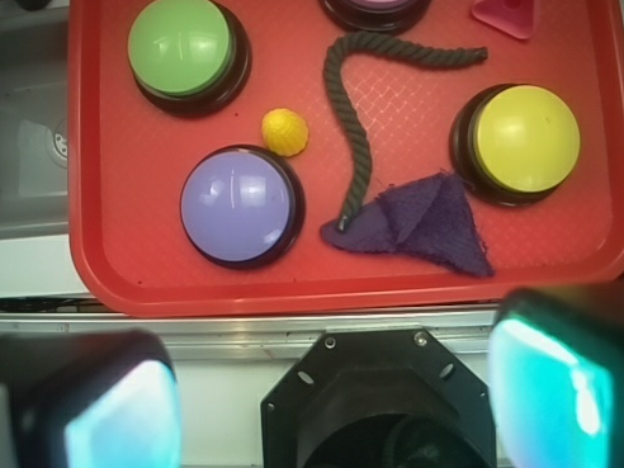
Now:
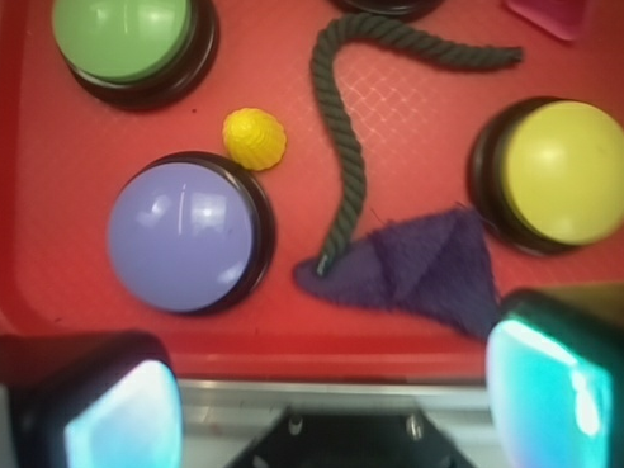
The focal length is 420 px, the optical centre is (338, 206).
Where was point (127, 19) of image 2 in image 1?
[185, 48]
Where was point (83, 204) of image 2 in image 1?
[155, 191]
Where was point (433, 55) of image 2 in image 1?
[416, 59]
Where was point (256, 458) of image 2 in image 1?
[301, 373]
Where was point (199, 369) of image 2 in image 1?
[253, 310]
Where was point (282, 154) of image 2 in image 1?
[306, 142]
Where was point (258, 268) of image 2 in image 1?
[292, 230]
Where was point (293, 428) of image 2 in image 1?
[328, 346]
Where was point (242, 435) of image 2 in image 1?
[290, 356]
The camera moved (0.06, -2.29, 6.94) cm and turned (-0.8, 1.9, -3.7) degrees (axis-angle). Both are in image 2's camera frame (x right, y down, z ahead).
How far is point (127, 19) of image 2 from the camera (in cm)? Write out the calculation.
Match in image 1: (185, 48)
Lens distortion: too large to triangulate
Estimated depth ≈ 20.1 cm
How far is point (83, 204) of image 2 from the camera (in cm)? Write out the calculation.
Match in image 1: (155, 191)
Lens distortion: too large to triangulate
Estimated depth ≈ 23.0 cm
